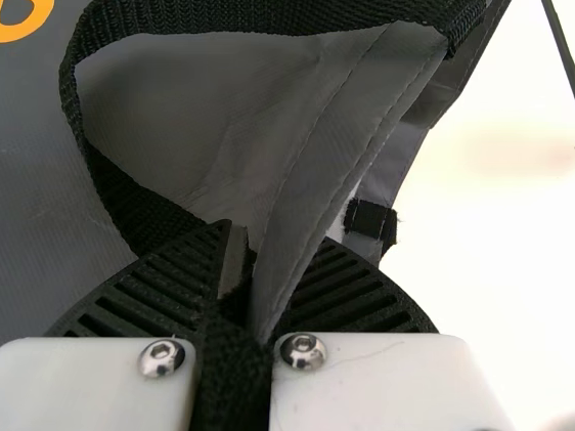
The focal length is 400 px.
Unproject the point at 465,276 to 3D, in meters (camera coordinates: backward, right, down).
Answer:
(-0.340, 0.150, 0.052)

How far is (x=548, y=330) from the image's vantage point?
0.342m

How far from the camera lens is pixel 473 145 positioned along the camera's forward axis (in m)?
0.388

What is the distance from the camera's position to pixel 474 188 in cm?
37.2

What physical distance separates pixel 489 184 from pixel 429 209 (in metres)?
0.074

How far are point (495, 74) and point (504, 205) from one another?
0.492 ft

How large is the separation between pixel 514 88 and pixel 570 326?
24.4 centimetres

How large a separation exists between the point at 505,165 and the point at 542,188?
1.70 inches

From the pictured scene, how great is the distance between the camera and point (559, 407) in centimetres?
32.6

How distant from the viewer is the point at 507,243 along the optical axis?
1.183ft

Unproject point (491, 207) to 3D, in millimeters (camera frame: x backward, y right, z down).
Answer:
(-370, 189, -8)

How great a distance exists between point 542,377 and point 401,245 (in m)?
0.155

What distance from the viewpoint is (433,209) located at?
0.355 m

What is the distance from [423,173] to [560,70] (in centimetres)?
24.8

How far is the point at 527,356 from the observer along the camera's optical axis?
332 millimetres

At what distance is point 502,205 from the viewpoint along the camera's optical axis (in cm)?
37.4

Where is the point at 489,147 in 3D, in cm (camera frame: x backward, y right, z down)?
(-39.3, 20.1, -6.7)

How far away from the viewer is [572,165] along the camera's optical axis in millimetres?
415
